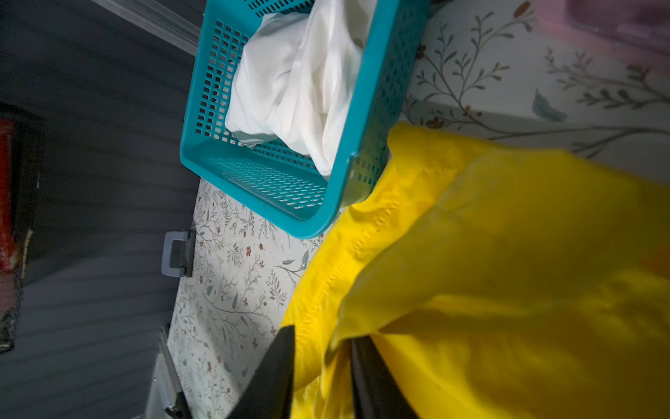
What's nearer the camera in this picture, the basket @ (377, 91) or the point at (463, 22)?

The basket @ (377, 91)

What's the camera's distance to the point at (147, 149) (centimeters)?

54.8 cm

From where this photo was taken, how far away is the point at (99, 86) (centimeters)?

46.9 cm

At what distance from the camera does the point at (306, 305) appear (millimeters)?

287 mm

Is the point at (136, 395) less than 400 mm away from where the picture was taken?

Nope

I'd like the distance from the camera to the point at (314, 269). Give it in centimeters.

27.6 cm

